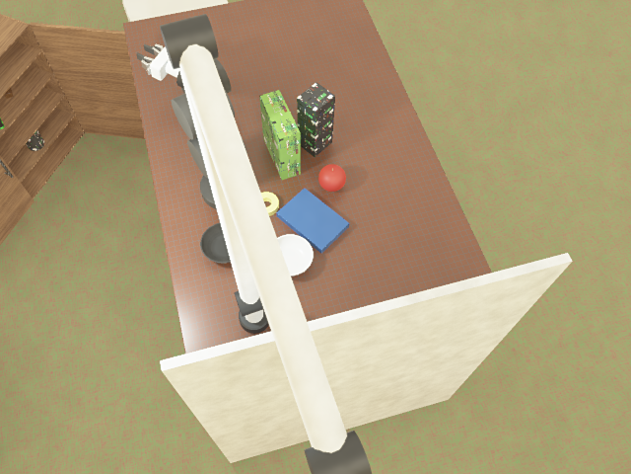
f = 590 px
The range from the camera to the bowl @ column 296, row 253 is 1.6m.
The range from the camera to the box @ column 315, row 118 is 1.6m.
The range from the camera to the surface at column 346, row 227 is 1.6m.
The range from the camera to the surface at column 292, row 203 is 1.7m.
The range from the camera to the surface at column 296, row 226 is 1.6m.
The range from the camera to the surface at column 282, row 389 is 1.5m.
